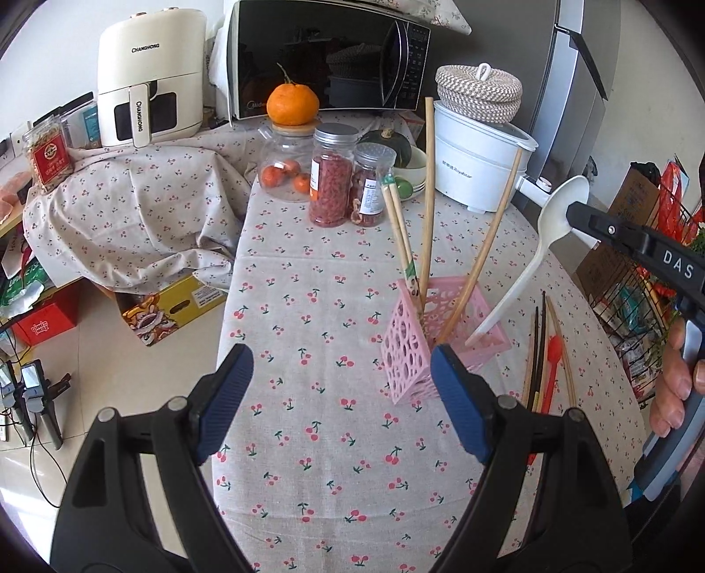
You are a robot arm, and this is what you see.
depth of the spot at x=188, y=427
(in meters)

0.062

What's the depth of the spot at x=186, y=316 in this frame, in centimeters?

57.8

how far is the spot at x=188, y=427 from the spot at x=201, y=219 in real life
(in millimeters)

527

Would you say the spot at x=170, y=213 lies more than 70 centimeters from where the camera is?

No

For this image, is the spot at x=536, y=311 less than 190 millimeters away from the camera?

No

